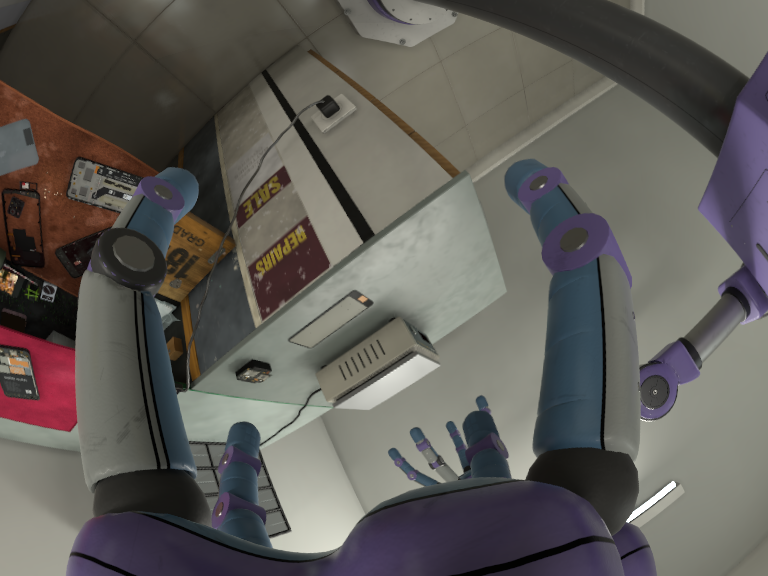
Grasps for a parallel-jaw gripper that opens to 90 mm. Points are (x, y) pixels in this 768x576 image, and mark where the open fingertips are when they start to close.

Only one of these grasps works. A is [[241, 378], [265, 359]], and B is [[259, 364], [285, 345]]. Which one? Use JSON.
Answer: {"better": "A", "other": "finger_hits_object"}

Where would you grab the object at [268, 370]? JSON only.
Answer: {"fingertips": [[233, 376], [259, 358]]}

